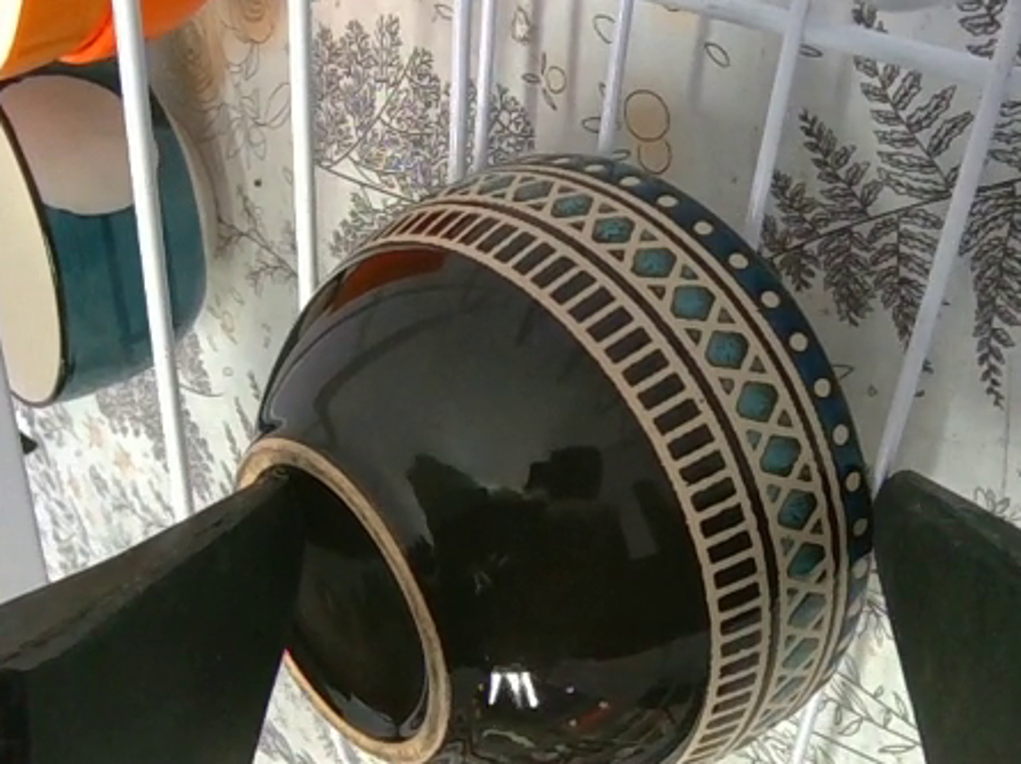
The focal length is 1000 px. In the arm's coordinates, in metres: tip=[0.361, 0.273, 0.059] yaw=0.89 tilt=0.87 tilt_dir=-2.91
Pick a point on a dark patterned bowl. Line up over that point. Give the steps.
Dark patterned bowl: at (560, 427)
Where the gripper would land: (589, 493)
Gap right in the picture: about 0.014 m, ignoring height (the point only appears left of the landing spot because of the viewpoint)
Gap up in the picture: about 0.022 m
Picture right, in the arm's axes = (cos(yaw), sin(yaw)) = (cos(0.89), sin(0.89)) = (0.629, 0.777)
Picture up, in the arm's axes = (-sin(yaw), cos(yaw)) = (-0.777, 0.629)
Move = gap right * picture right + gap up * picture up = 0.014 * (0.629, 0.777) + 0.022 * (-0.777, 0.629) = (-0.008, 0.025) m
Goal = tip + move = (0.361, 0.273) + (-0.008, 0.025) = (0.353, 0.298) m
Distance to move = sqrt((-0.008)^2 + 0.025^2) = 0.026 m
Lined up before the move (within 0.02 m)? 0.026 >= 0.02, so no
